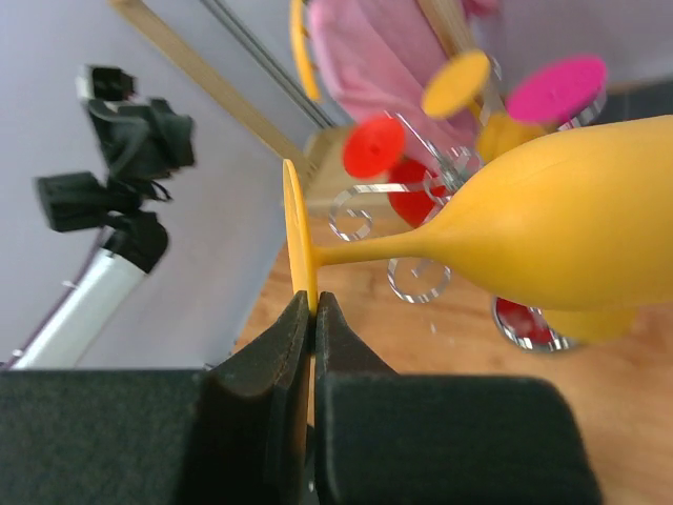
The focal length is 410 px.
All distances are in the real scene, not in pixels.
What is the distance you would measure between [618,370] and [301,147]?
2.921ft

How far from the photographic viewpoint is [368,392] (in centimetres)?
3.4

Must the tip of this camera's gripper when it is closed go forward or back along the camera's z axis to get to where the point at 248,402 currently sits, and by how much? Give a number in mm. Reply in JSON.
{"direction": "back", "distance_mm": 106}

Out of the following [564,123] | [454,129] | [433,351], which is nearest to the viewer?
[564,123]

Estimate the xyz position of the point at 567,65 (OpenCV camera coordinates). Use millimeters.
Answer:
(193, -152, 335)

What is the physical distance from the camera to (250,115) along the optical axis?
0.920 m

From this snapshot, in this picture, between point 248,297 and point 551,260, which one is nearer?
point 551,260

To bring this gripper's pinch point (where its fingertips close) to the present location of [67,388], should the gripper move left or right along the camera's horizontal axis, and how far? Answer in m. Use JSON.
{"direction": "left", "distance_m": 0.016}

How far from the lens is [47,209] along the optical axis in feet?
1.542

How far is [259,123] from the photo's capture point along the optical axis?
939 millimetres

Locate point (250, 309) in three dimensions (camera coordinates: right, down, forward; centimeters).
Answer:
(-20.6, 15.0, 101.9)

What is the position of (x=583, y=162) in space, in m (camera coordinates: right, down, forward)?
(0.086, -0.030, 0.140)

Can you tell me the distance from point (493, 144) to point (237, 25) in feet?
2.507

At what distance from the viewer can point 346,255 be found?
150 mm

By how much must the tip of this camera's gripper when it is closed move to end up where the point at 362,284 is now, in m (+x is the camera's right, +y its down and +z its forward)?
(0.064, 0.050, 0.669)

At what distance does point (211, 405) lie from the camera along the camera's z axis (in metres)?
0.040

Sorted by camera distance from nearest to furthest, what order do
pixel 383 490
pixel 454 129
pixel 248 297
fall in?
pixel 383 490
pixel 454 129
pixel 248 297

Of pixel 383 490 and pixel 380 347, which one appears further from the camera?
pixel 380 347

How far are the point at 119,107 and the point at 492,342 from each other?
588mm

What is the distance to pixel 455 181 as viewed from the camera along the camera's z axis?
36.7 cm

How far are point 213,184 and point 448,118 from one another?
2.119ft

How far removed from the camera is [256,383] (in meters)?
0.072

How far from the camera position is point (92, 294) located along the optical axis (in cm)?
50.7

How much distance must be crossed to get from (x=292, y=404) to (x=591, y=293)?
0.114 meters

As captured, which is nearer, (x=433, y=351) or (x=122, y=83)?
(x=122, y=83)

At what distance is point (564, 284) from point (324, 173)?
96.2 cm

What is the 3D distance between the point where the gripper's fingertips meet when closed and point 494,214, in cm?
7.2
